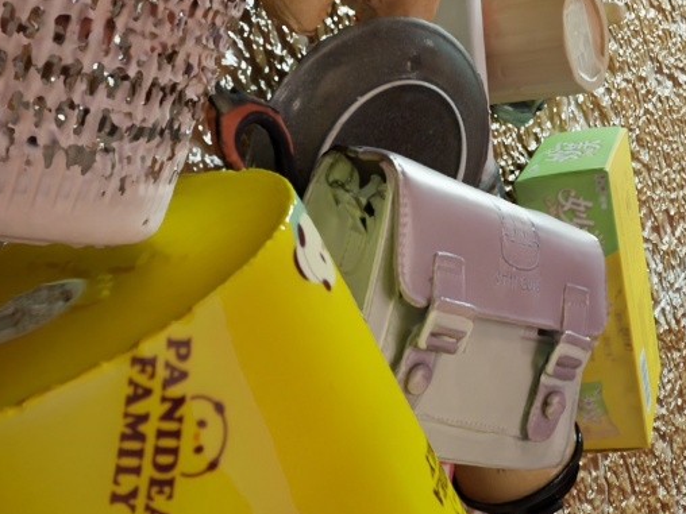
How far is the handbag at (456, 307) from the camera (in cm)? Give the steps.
Opposite edges: (452, 178), (452, 465)
Physical span ≈ 15.3 cm
Span in pixels = 465 - 178 = 287 px
Focal length ≈ 1240 px
Distance from the camera = focal length × physical span / span in pixels = 1240 × 15.3 / 287 = 66.1 cm
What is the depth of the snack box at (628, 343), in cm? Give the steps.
Opposite edges: (564, 131), (614, 450)
Physical span ≈ 24.5 cm
Span in pixels = √((614 - 564)² + (450 - 131)²) = 323 px
Distance from the camera = focal length × physical span / span in pixels = 1240 × 24.5 / 323 = 94.1 cm
